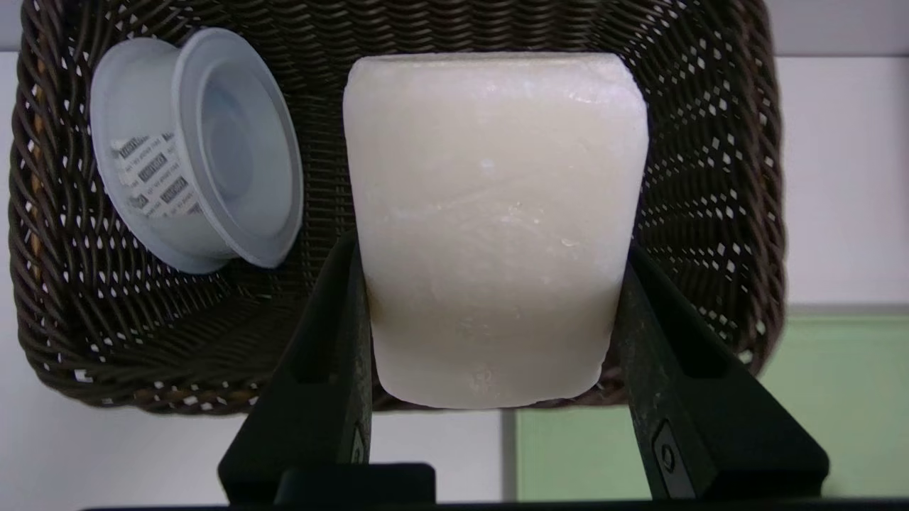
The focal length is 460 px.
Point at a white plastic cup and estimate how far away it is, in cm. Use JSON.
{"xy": [192, 153], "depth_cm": 17.0}
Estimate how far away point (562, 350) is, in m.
0.12
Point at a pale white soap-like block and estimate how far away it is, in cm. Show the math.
Position in the image: (493, 213)
Opposite edges: (358, 233), (633, 228)
Apparent size = sqrt((633 - 358)^2 + (233 - 228)^2) = 275 px
True size ≈ 6.5 cm
Distance from the camera = focal length * true size / apparent size = 460 * 6.5 / 275 = 10.9 cm
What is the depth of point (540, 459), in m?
0.27
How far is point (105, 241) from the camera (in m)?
0.20
